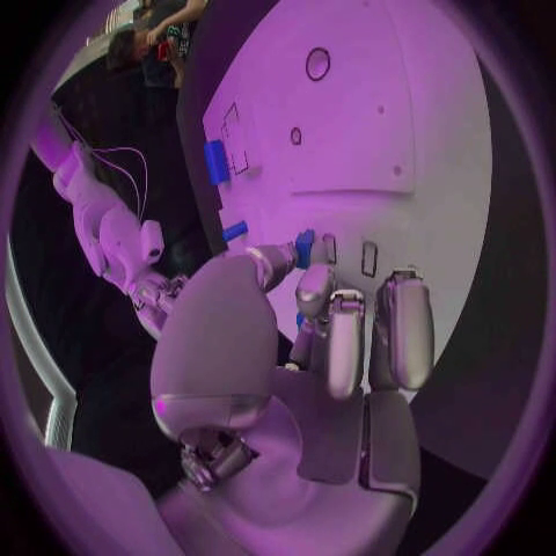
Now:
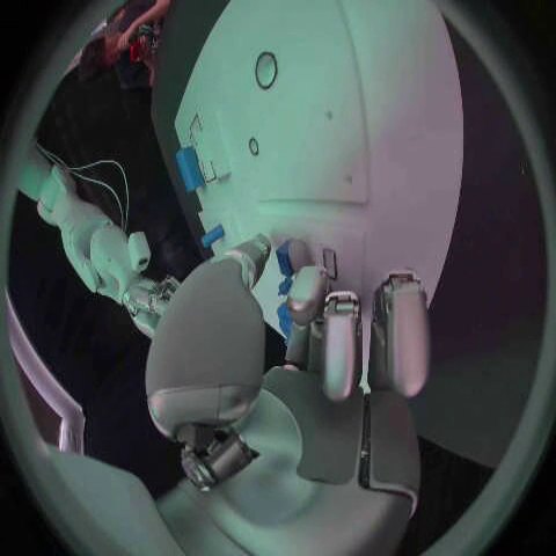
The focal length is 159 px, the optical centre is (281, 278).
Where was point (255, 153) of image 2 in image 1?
[296, 143]
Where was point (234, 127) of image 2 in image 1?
[275, 118]
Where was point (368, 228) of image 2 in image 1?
[413, 221]
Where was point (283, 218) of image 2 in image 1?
[321, 211]
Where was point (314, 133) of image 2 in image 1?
[364, 125]
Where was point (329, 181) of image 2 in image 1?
[377, 172]
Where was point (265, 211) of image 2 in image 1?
[301, 204]
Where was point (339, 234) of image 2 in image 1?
[383, 227]
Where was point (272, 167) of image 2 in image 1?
[315, 157]
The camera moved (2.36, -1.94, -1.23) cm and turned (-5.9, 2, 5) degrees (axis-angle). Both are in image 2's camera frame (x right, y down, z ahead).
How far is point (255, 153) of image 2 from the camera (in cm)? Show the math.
Same point in image 1: (296, 143)
Lens distortion: too large to triangulate
Estimated depth ≈ 12.2 cm
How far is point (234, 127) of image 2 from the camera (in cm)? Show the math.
Same point in image 1: (275, 118)
Lens distortion: too large to triangulate
Estimated depth ≈ 12.3 cm
